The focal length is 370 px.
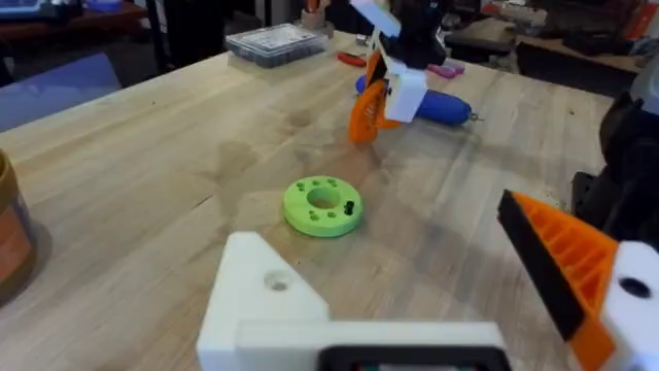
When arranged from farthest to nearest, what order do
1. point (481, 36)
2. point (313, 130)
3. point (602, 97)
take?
point (481, 36), point (602, 97), point (313, 130)

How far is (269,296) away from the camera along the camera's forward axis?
0.352 feet

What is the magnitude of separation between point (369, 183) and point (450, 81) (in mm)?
440

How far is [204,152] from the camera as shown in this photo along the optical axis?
50.8 cm

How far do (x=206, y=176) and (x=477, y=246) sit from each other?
328 millimetres

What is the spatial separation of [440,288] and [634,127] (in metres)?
0.23

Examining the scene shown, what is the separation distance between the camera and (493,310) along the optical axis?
346mm

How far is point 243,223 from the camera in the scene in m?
0.41

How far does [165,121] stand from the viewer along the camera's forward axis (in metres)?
0.56

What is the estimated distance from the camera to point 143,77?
8.695 ft

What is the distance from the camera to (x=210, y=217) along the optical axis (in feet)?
1.34

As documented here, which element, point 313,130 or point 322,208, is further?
point 313,130

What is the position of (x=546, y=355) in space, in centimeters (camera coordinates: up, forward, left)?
(-14.0, 31.6, -18.5)

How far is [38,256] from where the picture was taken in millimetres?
348

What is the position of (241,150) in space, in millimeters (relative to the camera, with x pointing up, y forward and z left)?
(53, 519, 118)

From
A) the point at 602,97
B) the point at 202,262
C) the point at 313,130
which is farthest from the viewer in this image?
the point at 602,97

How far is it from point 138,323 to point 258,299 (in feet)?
0.82

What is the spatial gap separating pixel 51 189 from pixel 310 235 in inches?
11.75

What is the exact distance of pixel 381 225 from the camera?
0.42 m

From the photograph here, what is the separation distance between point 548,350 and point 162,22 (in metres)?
2.90

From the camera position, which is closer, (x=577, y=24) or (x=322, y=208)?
(x=322, y=208)

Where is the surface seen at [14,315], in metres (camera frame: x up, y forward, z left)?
(-0.101, 0.300, 0.249)

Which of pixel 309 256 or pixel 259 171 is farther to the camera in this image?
pixel 259 171
